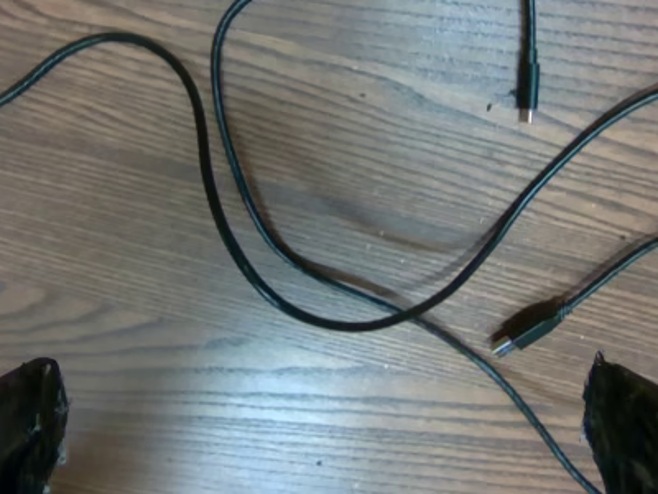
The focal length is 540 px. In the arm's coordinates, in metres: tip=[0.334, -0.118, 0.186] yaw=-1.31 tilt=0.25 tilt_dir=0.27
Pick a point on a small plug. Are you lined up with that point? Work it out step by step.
Small plug: pixel (538, 318)
Going straight down, the gripper lands at: (330, 189)
Gap right in the image: about 0.116 m
Gap up in the image: about -0.070 m
Image right, in the arm's axes = (cos(yaw), sin(yaw)) = (cos(-1.31), sin(-1.31)) = (0.258, -0.966)
Image up, in the arm's axes = (-sin(yaw), cos(yaw)) = (0.966, 0.258)
Move = gap right * image right + gap up * image up = 0.116 * (0.258, -0.966) + (-0.070) * (0.966, 0.258) = (-0.038, -0.130) m
New position = tip + move = (0.334, -0.118) + (-0.038, -0.130) = (0.296, -0.248) m
Length of the move = sqrt((-0.038)^2 + (-0.130)^2) = 0.135 m
Lined up (within 0.02 m)? 0.135 >= 0.02, so no
